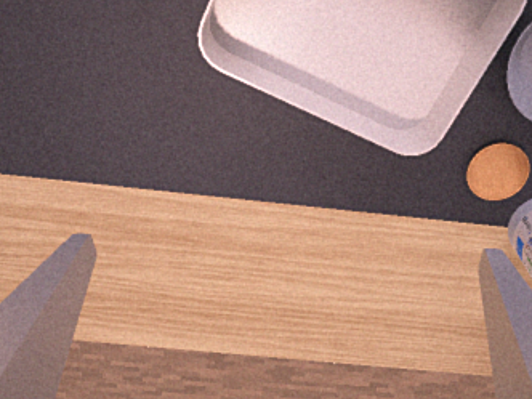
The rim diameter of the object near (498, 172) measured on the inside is 4.8 centimetres.
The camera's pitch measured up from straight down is 28 degrees.
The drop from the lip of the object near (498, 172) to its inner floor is 0.6 centimetres.
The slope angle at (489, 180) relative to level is 1 degree.
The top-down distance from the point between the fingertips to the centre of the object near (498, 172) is 21.1 centimetres.
